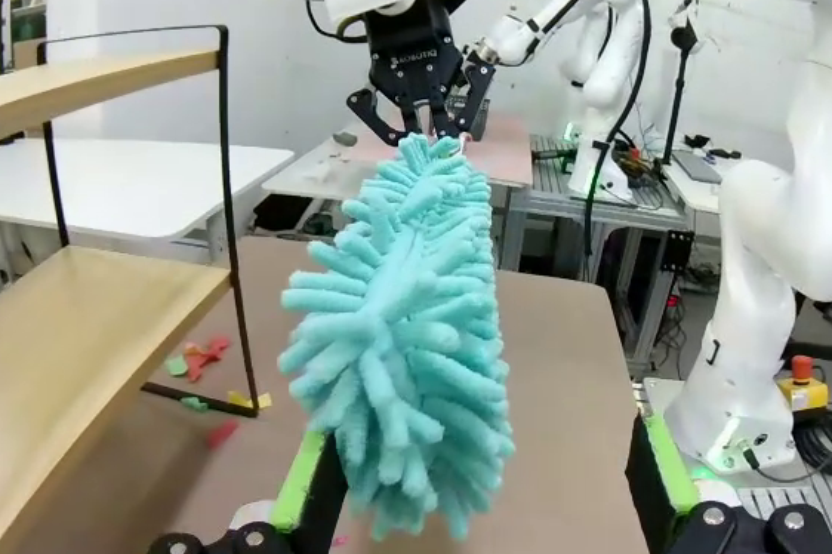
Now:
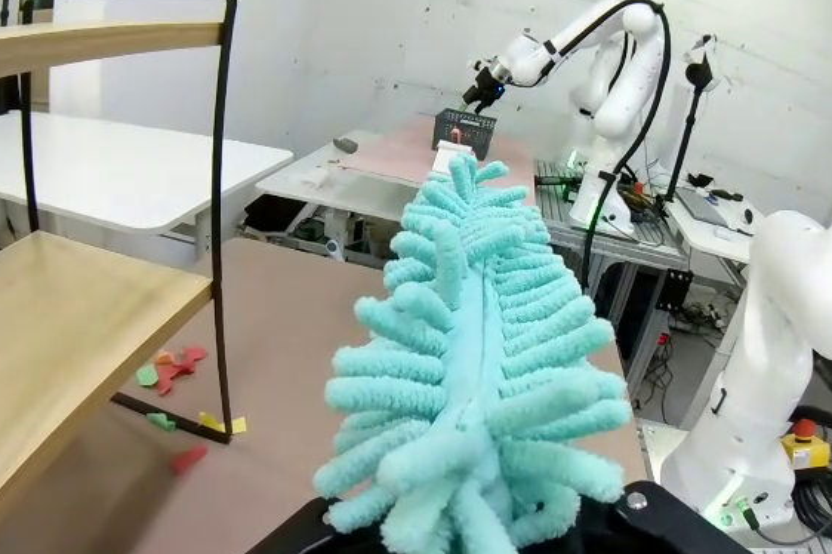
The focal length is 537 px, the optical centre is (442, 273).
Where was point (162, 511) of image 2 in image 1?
[200, 481]
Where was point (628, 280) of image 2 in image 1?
[633, 246]
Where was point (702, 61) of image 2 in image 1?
[686, 24]
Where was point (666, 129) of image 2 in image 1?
[659, 94]
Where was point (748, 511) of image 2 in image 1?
[748, 452]
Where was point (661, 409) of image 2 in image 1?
[676, 369]
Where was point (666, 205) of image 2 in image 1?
[664, 168]
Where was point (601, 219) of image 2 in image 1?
[599, 188]
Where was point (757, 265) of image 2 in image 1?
[728, 214]
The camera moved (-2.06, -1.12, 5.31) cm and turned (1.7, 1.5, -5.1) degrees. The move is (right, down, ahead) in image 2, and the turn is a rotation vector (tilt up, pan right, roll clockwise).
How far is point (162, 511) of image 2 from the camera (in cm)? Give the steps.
In image 1: (200, 481)
Lens distortion: too large to triangulate
Depth ≈ 35.0 cm
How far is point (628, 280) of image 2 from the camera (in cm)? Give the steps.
In image 1: (633, 246)
Lens distortion: small
With the camera's turn undone = (633, 246) rotated by (-1.7, -1.5, 5.1) degrees = (618, 278)
Shift in x = 618 - 628 = -10 px
Pixels from centre = 618 - 442 = 176 px
Depth = (focal length × move right - pixels from centre × move ahead) / shift = (537 × (-2.06) - 176 × 5.31) / (-10) = (-1106.22 - 934.56) / (-10) = -2040.78 / (-10) = 204.1 cm
